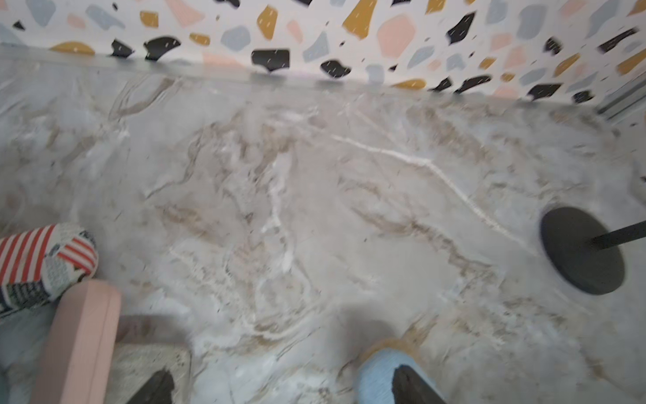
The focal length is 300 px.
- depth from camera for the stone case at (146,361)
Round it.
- 0.20 meters.
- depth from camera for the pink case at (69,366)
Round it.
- 0.16 meters.
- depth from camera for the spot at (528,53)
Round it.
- 0.52 meters.
